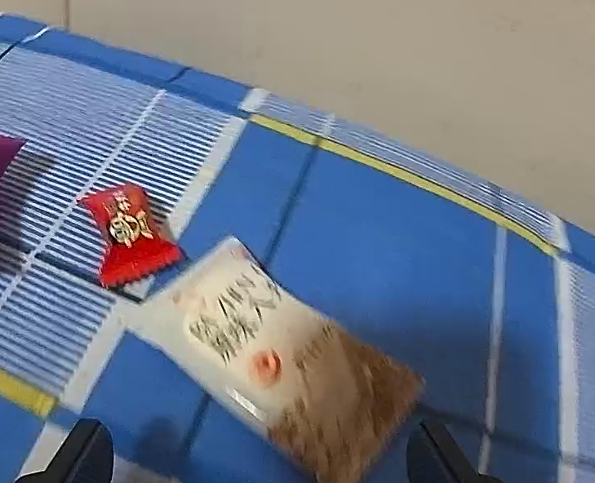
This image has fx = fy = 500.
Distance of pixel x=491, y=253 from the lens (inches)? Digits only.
8.7
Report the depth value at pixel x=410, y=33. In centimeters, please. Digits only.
25.2
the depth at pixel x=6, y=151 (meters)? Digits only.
0.166
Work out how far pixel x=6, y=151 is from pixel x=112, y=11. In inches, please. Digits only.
6.3
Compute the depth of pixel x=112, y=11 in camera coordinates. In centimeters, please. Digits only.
28.1
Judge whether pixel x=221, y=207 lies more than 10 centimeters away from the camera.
Yes.
